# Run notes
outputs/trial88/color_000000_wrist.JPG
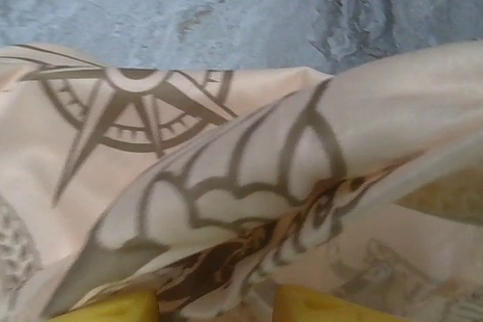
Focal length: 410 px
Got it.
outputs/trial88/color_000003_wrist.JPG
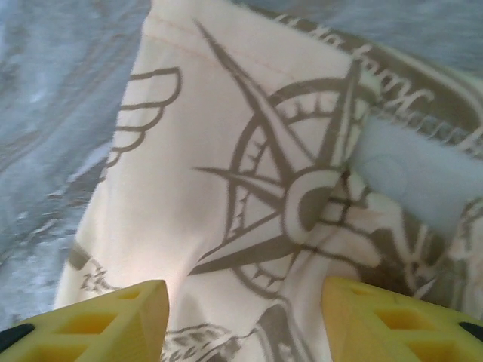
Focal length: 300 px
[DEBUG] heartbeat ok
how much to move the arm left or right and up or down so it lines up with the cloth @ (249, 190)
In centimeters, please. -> right by 0.1, up by 2.9
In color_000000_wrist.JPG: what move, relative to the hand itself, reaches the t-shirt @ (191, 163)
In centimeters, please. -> left by 0.5, up by 3.7, forward by 0.0
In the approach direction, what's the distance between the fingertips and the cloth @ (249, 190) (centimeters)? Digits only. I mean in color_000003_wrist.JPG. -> 1.6
